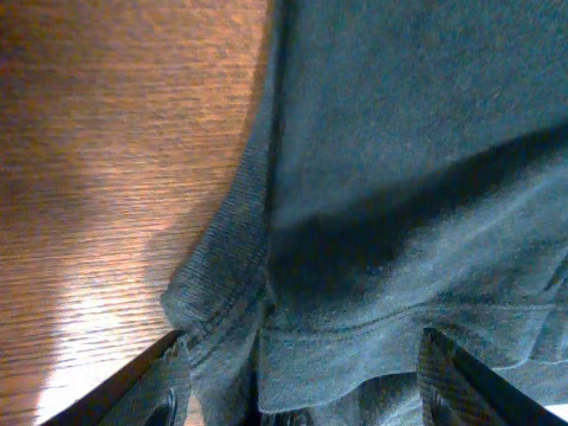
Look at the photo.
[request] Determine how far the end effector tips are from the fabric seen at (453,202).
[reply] Approximately 7.7 centimeters.
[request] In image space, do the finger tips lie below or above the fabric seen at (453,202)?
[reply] Below.
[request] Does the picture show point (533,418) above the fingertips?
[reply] No.
